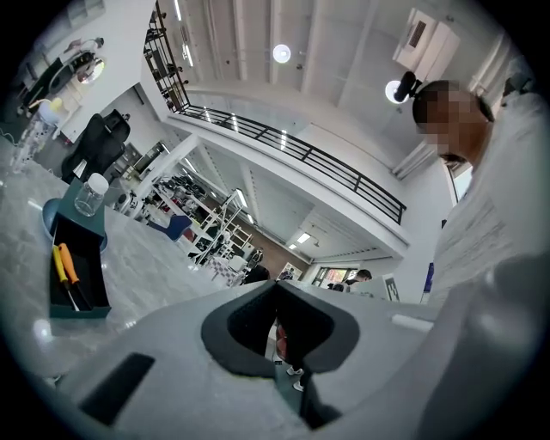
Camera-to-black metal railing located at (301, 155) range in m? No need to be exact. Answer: 2.9 meters.
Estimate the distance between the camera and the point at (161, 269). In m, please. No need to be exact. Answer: 0.5 meters.
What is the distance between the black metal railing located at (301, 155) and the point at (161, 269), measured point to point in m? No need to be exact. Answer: 3.1 meters.
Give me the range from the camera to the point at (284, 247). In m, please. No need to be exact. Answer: 6.6 meters.
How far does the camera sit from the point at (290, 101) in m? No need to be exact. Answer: 3.7 meters.
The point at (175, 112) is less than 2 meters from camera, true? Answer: Nope.
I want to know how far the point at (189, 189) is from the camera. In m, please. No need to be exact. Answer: 2.3 meters.
